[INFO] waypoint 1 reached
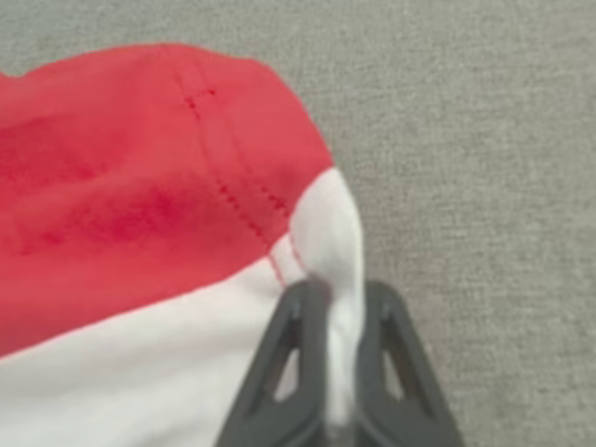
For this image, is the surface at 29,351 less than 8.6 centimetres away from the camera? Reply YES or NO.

NO

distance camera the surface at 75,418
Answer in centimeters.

The surface at 75,418 is at a depth of 12.9 centimetres.

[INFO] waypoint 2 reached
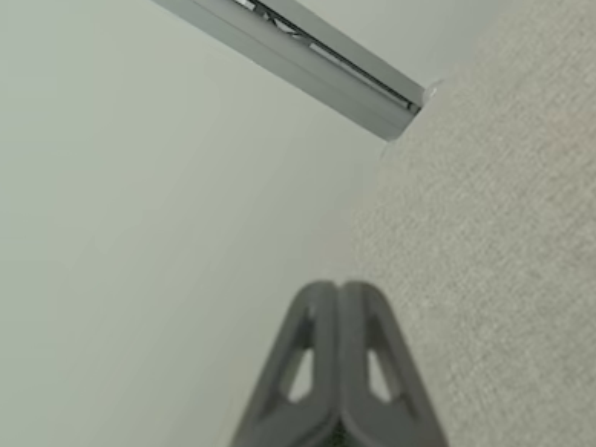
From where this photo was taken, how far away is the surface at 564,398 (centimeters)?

Looking through the camera, the surface at 564,398 is about 20.4 centimetres away.

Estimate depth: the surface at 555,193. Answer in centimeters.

The depth at the surface at 555,193 is 25.3 centimetres.

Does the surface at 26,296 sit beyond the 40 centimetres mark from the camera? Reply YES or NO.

YES

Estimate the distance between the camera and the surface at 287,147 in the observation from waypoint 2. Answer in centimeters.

The surface at 287,147 in the observation from waypoint 2 is at a depth of 74.9 centimetres.

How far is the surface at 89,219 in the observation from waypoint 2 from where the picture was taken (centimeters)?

The distance between the lens and the surface at 89,219 in the observation from waypoint 2 is 78.9 centimetres.

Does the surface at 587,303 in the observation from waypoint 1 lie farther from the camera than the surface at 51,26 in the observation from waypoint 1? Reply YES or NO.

NO

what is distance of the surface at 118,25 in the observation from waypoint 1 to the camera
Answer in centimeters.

The surface at 118,25 in the observation from waypoint 1 appears at a camera distance of 26.5 centimetres.

